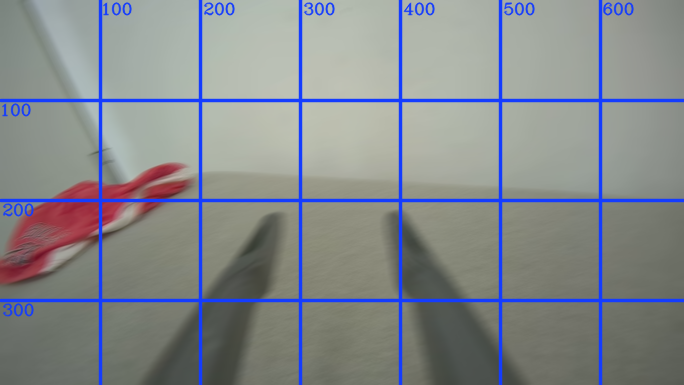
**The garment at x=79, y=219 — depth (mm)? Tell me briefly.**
The depth is 344 mm.

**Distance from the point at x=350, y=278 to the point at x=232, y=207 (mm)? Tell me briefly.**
~221 mm

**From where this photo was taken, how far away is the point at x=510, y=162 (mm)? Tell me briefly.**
I'd say 437 mm.

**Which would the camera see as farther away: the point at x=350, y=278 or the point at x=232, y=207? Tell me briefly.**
The point at x=232, y=207 is farther.

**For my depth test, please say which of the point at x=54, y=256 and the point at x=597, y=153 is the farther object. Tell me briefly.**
The point at x=597, y=153, by depth.

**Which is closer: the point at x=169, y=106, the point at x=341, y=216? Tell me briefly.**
The point at x=341, y=216 is closer to the camera.

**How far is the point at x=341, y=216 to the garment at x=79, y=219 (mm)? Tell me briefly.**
Approximately 363 mm.

